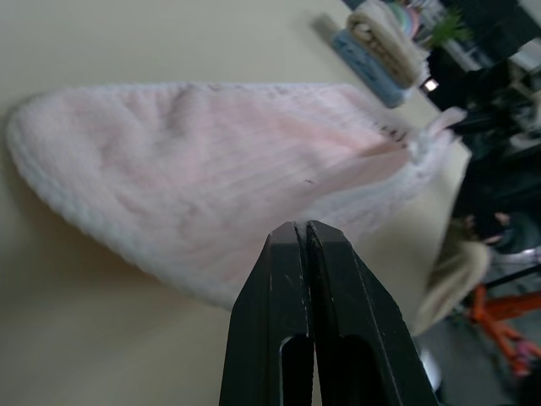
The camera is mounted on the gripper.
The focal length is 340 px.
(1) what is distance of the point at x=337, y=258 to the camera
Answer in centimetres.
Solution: About 7.3 cm.
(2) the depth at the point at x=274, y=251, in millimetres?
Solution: About 76 mm.
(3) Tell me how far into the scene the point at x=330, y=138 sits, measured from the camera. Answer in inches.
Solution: About 13.2 in.
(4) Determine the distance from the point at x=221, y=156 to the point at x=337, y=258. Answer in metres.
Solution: About 0.169 m.
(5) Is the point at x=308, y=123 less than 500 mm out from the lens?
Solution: Yep.
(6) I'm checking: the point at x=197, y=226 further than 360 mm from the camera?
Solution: Nope.
